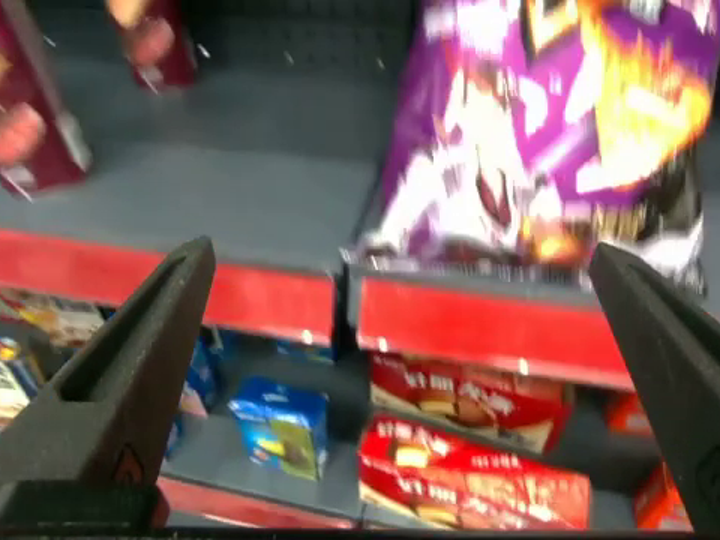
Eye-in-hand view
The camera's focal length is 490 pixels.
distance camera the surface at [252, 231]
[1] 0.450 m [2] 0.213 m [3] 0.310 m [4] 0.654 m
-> 3
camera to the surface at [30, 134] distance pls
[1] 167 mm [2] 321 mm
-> 2
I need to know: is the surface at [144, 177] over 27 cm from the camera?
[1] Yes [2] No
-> 1
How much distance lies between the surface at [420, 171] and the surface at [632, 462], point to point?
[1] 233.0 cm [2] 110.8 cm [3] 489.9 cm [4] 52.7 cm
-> 4
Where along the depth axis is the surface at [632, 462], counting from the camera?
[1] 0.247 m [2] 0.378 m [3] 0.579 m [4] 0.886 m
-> 3
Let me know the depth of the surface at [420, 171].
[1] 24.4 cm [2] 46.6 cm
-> 1
